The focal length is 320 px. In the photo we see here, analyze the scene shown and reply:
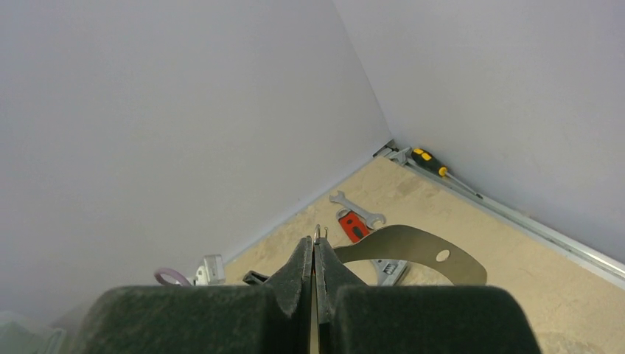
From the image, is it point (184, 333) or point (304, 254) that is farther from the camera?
point (304, 254)

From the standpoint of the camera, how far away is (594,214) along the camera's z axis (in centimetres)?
37.7

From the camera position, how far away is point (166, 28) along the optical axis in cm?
54.8

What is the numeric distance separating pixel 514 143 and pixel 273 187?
474mm

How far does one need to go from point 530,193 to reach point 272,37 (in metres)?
0.515

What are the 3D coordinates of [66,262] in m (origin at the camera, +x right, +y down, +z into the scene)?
(-0.497, 0.161, 0.624)

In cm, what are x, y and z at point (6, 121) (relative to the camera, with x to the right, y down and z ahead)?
(-51.1, -9.8, 51.7)

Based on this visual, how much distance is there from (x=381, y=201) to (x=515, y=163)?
9.49 inches

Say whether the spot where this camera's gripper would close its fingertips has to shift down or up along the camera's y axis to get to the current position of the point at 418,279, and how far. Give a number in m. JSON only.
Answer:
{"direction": "down", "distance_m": 0.112}

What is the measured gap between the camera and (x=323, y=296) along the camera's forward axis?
0.267 feet

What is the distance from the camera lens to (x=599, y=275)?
35.2cm

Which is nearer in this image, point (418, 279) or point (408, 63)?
point (418, 279)

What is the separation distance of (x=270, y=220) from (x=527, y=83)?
55.8 cm

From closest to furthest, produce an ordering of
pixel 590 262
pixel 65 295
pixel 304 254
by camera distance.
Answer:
1. pixel 304 254
2. pixel 590 262
3. pixel 65 295

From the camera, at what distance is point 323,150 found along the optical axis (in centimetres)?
73.4

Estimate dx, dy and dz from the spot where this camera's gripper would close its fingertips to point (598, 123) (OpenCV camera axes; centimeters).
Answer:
(27.4, -8.2, 15.8)

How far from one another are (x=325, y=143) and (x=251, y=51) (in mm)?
247

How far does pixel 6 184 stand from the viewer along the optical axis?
54.7 centimetres

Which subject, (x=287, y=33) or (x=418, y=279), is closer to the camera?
(x=418, y=279)

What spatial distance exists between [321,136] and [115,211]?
1.468 ft

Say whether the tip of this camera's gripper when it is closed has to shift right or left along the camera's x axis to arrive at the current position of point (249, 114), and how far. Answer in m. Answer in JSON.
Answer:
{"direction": "left", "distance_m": 0.138}

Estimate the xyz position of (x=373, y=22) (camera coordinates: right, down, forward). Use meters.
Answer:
(0.094, -0.274, 0.549)

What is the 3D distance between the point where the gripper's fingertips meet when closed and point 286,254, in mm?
508

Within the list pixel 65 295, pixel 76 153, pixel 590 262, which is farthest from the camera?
pixel 65 295

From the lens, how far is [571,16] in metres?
0.271

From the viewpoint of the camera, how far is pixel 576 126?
0.329 metres

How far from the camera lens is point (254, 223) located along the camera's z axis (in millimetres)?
736
